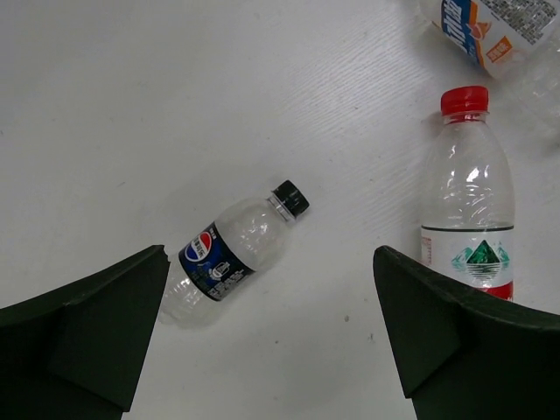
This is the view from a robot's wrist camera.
[request] When shrinking the frame from the left edge only, which survives the crop longest, the dark-labelled bottle at [232, 254] or the red-labelled bottle at [468, 210]?
[reply] The red-labelled bottle.
[request] Say someone nudges the red-labelled bottle at [468, 210] straight away from the middle of the picture. Would it slide right or left?
[reply] Right.
